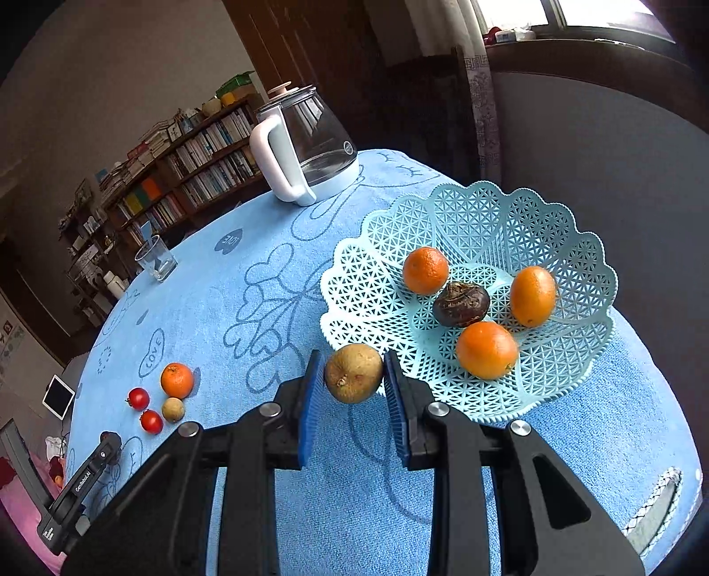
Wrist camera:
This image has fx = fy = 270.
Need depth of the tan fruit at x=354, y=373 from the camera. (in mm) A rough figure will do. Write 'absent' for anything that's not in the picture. About 112 mm
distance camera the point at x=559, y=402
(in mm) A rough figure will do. About 123 mm
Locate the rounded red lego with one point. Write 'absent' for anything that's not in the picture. absent
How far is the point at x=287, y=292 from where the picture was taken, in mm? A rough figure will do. About 292 mm
